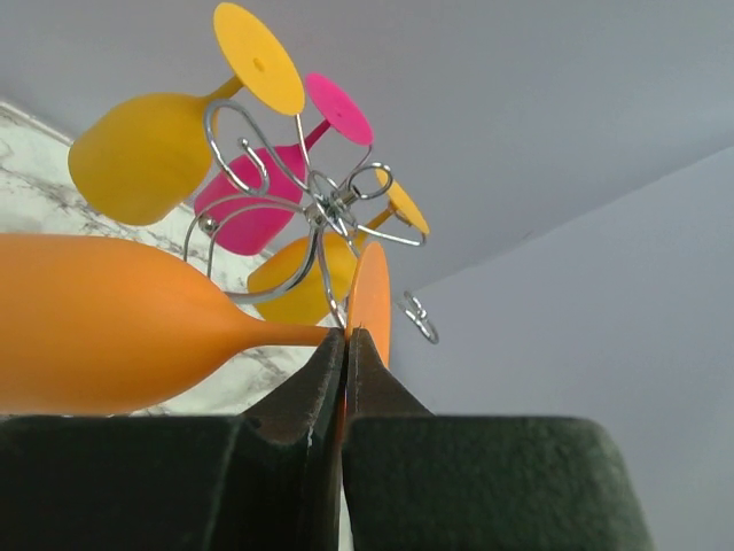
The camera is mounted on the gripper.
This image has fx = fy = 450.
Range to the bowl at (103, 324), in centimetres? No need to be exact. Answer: about 13 cm
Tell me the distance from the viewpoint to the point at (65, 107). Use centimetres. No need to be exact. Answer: about 53 cm
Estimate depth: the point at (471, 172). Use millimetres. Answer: about 764 mm
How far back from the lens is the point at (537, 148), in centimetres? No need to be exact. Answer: about 74 cm
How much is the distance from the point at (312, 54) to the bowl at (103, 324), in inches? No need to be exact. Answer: about 19 in
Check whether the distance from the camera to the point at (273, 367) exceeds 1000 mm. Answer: no
